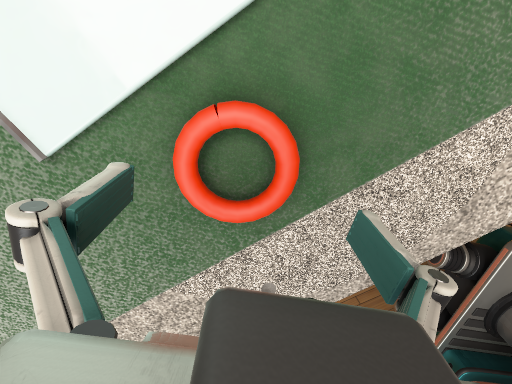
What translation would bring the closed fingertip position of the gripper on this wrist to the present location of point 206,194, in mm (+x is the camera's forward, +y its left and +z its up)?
(115, 49, 5)

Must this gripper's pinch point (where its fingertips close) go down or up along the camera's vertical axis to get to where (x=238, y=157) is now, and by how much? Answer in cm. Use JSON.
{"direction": "up", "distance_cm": 4.6}

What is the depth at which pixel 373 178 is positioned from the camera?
30.7cm

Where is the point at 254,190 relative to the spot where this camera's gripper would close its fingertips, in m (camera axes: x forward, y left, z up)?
(0.137, -0.003, 0.010)

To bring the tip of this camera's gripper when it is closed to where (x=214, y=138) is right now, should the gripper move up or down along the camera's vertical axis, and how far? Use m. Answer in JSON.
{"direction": "up", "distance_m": 0.065}

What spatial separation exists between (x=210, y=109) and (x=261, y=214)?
0.404ft

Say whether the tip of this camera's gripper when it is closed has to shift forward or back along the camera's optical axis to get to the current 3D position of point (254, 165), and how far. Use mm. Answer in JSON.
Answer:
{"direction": "forward", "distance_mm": 124}

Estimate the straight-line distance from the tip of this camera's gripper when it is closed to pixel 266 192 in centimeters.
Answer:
12.1

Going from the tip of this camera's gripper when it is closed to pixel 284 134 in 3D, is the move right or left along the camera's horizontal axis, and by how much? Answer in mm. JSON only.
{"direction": "right", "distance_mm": 33}

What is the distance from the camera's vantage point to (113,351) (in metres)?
0.045

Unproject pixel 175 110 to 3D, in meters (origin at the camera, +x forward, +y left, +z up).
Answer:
(0.270, 0.083, 0.084)

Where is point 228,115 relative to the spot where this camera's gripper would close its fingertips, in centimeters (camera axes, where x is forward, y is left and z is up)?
(7.6, 2.1, 8.0)

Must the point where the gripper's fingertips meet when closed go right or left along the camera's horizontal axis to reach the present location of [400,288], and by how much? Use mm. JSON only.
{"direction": "right", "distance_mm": 76}

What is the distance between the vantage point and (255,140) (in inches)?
11.21

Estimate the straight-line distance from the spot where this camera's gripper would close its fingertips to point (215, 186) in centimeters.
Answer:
14.1

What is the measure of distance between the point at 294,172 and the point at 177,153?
121mm

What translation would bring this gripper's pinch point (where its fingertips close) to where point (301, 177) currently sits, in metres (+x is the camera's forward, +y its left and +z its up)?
(0.131, -0.058, 0.025)

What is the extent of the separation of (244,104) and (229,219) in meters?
0.125

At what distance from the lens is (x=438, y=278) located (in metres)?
0.118

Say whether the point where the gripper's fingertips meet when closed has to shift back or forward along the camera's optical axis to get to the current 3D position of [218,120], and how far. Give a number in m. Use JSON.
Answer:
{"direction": "forward", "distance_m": 0.078}
